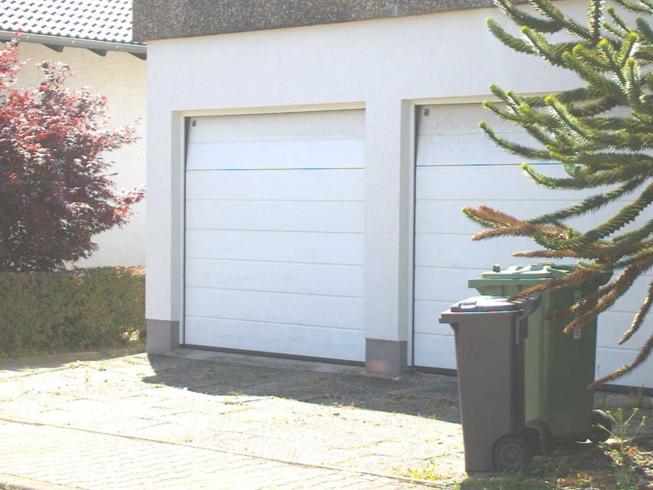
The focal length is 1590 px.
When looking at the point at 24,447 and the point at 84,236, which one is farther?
the point at 84,236

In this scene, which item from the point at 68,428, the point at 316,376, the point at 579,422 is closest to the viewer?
the point at 579,422

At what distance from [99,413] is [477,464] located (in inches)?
129

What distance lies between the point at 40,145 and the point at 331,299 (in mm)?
4667

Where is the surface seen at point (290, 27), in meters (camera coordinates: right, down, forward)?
(-0.30, -1.80, 13.25)

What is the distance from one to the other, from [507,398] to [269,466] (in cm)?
147

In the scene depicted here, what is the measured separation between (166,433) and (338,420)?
3.80ft

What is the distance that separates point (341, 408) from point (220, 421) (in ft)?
3.27

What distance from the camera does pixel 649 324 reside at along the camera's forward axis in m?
9.18

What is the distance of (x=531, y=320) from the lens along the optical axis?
339 inches

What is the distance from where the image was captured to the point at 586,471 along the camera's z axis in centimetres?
891

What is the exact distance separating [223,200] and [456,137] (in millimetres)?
2667

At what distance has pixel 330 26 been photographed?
12938mm

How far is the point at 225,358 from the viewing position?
1402 cm

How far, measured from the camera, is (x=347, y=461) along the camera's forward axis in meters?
9.37

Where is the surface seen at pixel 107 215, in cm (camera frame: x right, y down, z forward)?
(-242, -32, 1752)

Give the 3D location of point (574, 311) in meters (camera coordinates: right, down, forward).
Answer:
(1.42, 0.38, 9.12)

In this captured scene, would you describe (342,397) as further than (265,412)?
Yes

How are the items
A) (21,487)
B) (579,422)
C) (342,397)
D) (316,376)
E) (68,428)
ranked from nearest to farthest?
(21,487) → (579,422) → (68,428) → (342,397) → (316,376)

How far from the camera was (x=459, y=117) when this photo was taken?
12.4m

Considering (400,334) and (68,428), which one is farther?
(400,334)

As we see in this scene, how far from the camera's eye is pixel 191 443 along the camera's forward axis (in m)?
10.1

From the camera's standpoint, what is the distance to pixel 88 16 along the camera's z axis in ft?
69.4
